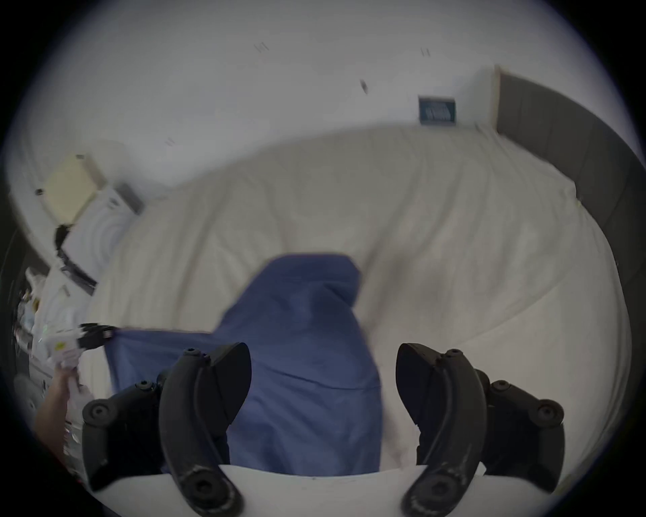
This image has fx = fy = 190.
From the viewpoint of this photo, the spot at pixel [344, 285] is 22.9 centimetres away.
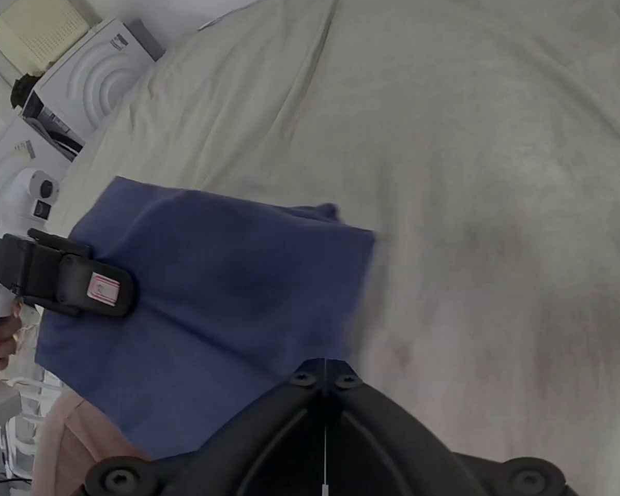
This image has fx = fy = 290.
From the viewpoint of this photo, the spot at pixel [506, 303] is 13.4 centimetres away.
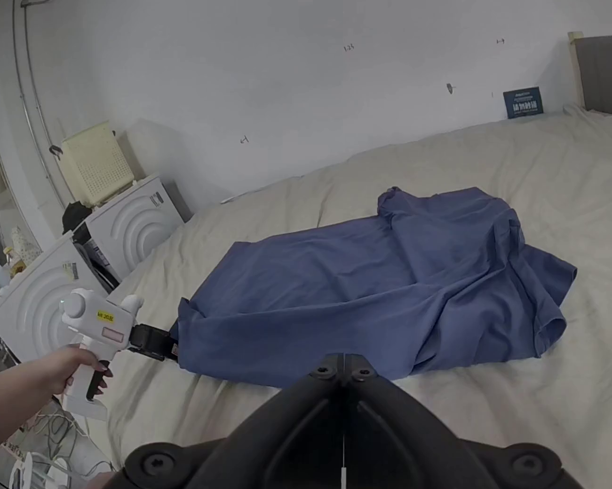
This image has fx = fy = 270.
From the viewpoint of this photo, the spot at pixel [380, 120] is 101.2 centimetres away.
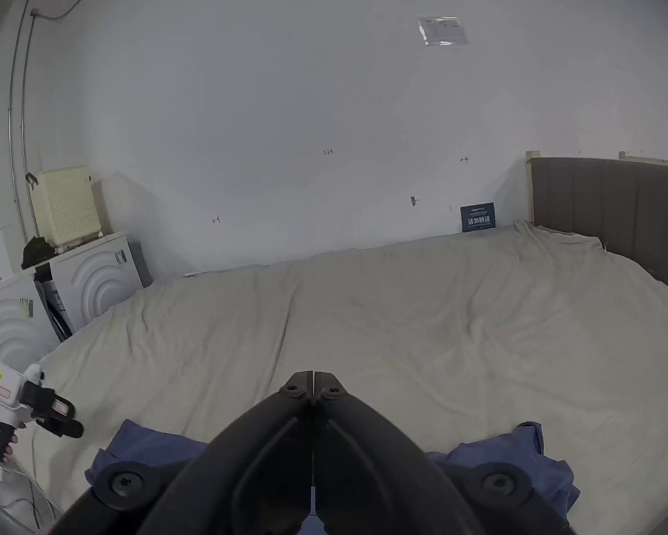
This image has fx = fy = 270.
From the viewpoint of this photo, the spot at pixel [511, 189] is 108.4 centimetres away.
